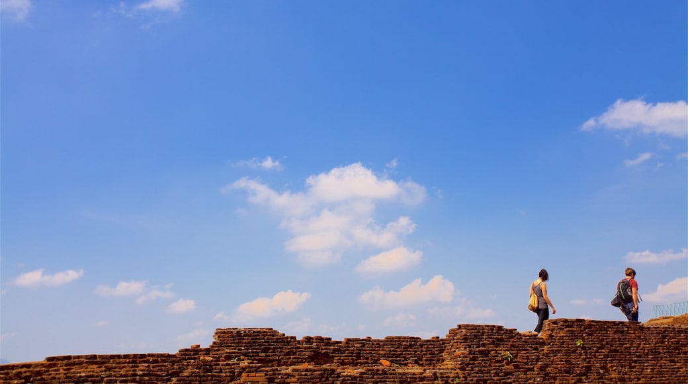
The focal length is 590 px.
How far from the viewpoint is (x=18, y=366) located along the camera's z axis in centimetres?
873

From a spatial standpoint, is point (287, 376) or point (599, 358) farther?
point (599, 358)

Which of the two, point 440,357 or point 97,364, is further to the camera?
point 440,357

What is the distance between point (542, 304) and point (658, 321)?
16.5 feet

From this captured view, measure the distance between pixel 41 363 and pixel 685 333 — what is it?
12397 millimetres

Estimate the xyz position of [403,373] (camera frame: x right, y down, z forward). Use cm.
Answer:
(103, 312, 1016)

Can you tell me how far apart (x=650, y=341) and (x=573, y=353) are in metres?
1.97

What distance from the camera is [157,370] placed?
926 cm

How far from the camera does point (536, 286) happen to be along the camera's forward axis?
12.4m

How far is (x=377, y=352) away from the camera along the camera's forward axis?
10609 mm

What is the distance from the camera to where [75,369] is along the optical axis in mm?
8906

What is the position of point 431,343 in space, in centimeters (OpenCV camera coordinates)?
(164, 284, 1107)

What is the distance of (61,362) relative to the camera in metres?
8.92

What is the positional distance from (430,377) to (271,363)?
2762mm

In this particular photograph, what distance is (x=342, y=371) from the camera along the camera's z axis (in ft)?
32.8

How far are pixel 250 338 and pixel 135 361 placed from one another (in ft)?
6.16

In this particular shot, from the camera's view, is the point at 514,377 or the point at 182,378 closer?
the point at 182,378

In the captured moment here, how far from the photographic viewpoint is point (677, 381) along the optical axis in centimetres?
1195

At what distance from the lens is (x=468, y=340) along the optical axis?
36.4 feet

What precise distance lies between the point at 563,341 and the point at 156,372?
763 cm

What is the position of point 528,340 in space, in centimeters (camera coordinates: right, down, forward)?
(358, 289, 1151)
